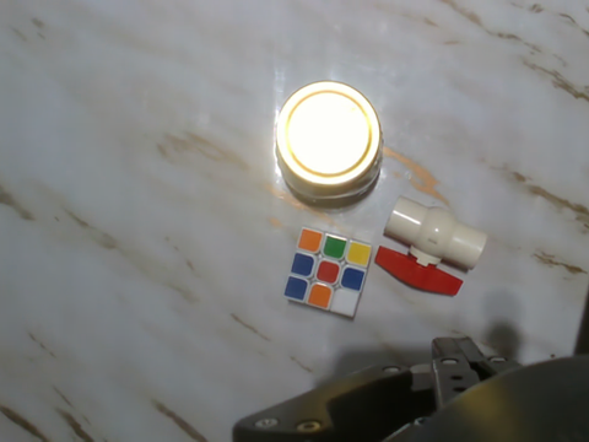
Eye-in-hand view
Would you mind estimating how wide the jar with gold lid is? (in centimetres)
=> 7.1 cm.
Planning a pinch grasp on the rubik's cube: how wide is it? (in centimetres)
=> 5.3 cm.
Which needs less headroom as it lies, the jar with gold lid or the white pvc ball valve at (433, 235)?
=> The white pvc ball valve.
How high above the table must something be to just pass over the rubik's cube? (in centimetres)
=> 5.5 cm.
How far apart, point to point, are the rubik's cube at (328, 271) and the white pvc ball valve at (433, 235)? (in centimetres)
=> 8.7 cm.
